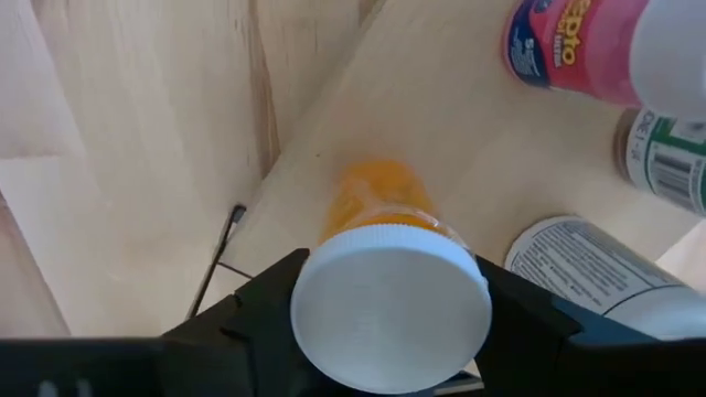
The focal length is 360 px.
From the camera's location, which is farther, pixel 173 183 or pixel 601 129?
pixel 173 183

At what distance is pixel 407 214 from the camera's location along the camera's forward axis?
0.275ft

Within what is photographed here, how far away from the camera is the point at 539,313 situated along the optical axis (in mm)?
67

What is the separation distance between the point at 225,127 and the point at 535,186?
15.0 cm

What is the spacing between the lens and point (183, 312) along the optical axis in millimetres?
221

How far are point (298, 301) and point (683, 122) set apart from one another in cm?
16.2

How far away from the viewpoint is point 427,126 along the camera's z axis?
0.144 m

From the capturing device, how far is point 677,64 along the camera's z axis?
8.0cm

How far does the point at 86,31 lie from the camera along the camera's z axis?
155mm

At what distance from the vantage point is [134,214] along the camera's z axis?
0.629ft

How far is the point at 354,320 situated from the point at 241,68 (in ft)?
0.452

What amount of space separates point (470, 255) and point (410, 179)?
0.189 ft

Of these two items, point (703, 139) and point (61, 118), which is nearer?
point (703, 139)

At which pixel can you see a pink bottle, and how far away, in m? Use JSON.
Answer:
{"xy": [574, 50], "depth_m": 0.109}

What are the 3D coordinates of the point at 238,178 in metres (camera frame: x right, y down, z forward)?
(-0.059, -0.012, 0.191)

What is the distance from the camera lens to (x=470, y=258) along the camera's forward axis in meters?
0.074

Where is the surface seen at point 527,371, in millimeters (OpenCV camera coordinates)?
(35, 33, 70)

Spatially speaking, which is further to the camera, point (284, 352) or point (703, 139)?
point (703, 139)
